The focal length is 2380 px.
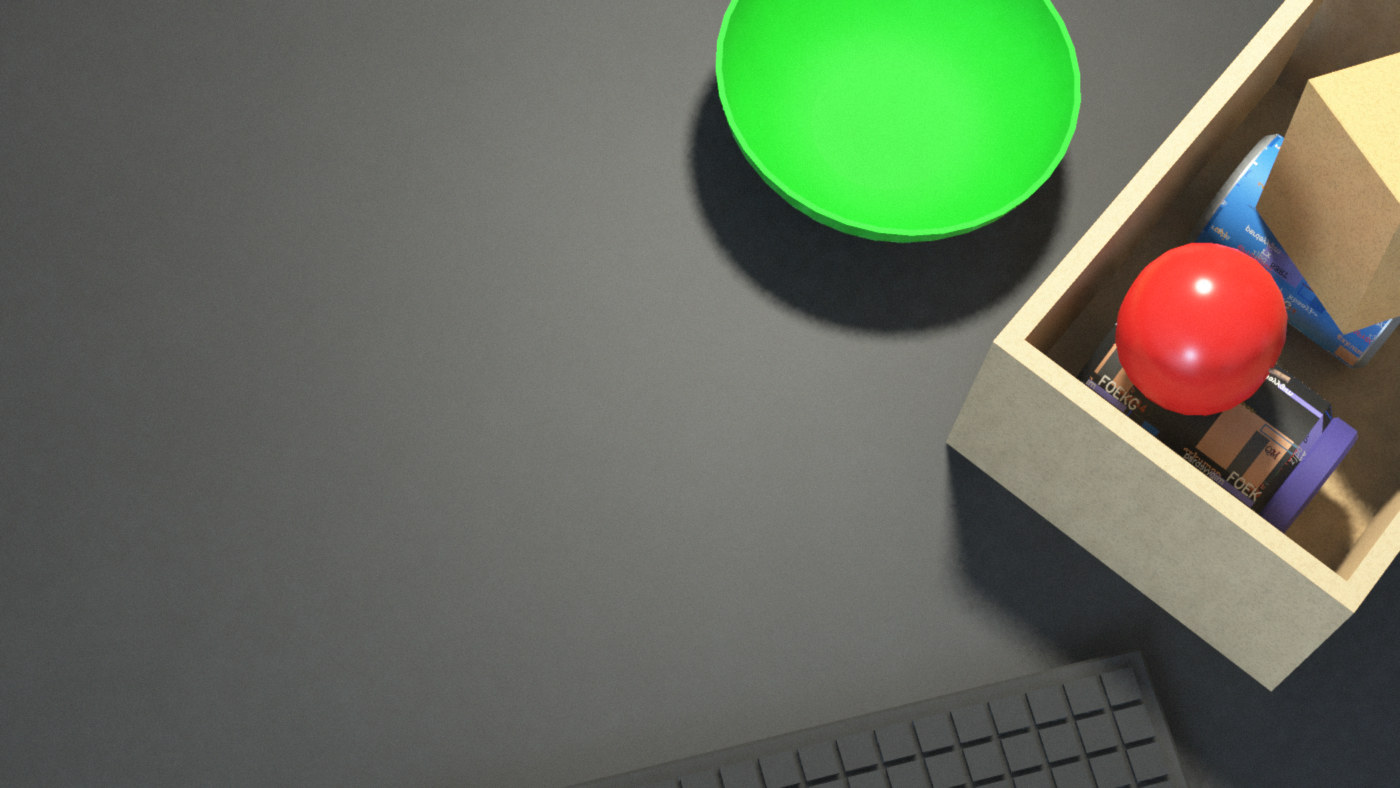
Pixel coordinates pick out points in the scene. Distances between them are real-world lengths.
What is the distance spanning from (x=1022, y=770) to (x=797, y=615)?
130mm

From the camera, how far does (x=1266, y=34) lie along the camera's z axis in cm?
117.2

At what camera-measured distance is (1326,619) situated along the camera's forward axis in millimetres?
1073

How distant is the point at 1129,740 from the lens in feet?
3.70

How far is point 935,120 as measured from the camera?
127.1 centimetres

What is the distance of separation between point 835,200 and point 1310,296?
245 millimetres

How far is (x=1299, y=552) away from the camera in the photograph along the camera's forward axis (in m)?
1.06

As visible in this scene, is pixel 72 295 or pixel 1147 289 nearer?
pixel 1147 289

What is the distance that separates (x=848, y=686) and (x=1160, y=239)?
302 mm

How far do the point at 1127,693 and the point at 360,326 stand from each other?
419 mm

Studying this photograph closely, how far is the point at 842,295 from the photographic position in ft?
4.03

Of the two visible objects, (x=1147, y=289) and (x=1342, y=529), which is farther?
(x=1342, y=529)

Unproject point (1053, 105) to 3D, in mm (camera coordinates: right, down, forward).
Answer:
(184, -150, 1239)

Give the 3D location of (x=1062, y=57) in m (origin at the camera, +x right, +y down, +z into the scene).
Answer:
(0.188, -0.175, 1.237)

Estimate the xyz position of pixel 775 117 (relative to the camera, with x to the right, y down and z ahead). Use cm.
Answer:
(4.0, -14.6, 125.6)

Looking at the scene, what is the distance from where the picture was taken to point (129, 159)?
1224mm

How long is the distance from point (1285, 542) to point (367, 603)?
1.407ft

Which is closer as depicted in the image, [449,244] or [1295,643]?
[1295,643]

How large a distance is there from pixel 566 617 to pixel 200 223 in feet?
0.92

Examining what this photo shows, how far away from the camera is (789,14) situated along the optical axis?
1266mm

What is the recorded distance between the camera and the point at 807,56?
1.27 m
